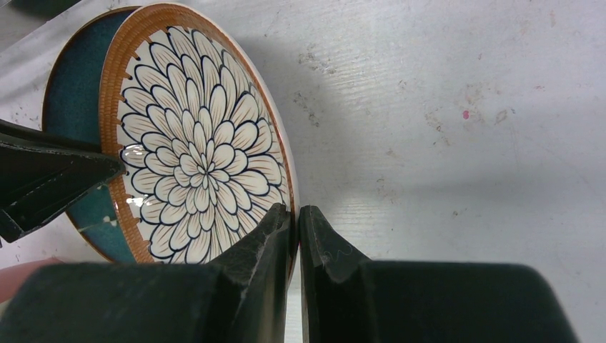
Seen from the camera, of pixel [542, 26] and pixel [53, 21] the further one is pixel [53, 21].
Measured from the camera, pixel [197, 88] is 20.5 centimetres away.
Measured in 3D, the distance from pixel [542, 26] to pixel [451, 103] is 6.3 centimetres.
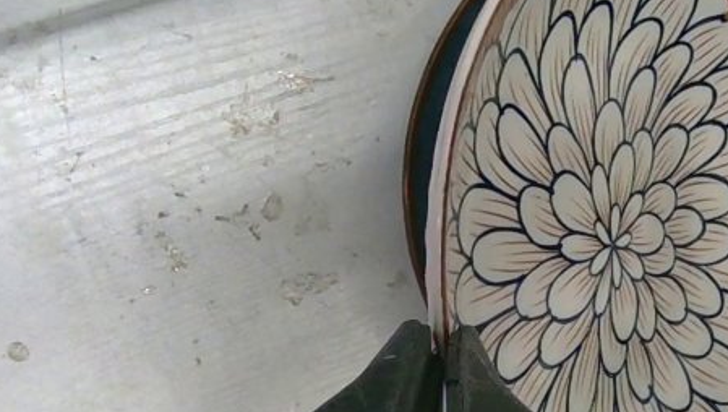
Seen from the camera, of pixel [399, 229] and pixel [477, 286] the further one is pixel [399, 229].
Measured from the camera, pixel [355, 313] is 27.3 centimetres away.
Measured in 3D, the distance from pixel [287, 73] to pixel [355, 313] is 9.3 centimetres.
